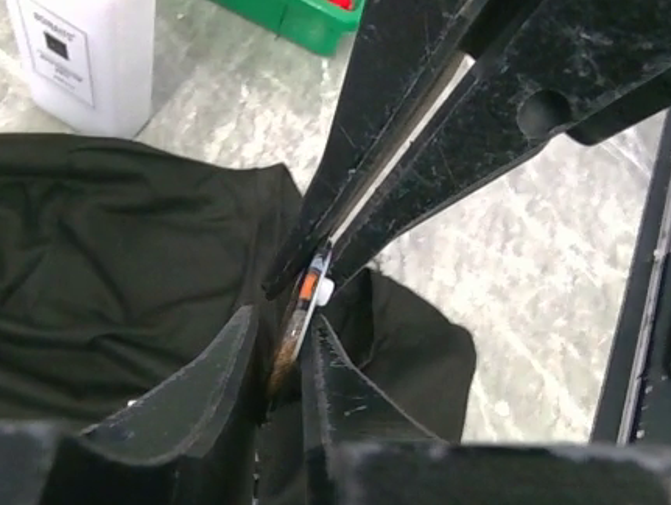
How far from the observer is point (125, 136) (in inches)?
16.60

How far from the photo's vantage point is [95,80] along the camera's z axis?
0.35 m

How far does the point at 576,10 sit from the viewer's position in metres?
0.08

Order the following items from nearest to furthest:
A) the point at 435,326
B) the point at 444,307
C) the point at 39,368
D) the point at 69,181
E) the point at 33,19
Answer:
the point at 33,19 → the point at 39,368 → the point at 69,181 → the point at 435,326 → the point at 444,307

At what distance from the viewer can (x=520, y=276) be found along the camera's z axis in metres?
0.49

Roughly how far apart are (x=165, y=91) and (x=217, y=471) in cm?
42.4

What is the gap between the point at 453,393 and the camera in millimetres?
414

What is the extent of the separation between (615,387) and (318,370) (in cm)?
44.8

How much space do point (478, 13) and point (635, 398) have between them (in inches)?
18.46

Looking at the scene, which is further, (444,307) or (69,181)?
(444,307)

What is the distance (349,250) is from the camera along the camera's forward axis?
0.13 metres

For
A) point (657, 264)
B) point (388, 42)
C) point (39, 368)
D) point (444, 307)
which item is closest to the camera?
point (388, 42)

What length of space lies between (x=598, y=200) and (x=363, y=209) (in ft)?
1.58

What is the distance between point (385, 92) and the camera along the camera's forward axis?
0.11 meters

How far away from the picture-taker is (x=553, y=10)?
0.08 m

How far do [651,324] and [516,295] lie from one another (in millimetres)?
129

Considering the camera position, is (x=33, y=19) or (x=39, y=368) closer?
(x=33, y=19)

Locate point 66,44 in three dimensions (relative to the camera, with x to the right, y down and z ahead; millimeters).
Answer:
(-152, -117, 334)

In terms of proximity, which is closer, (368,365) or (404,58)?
(404,58)

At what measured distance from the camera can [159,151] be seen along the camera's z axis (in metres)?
0.41

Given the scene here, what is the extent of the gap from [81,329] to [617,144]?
494mm

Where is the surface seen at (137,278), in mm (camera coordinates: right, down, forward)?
(-130, 17, 394)

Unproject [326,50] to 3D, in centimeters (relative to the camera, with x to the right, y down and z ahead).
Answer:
(-0.8, -16.7, 50.5)
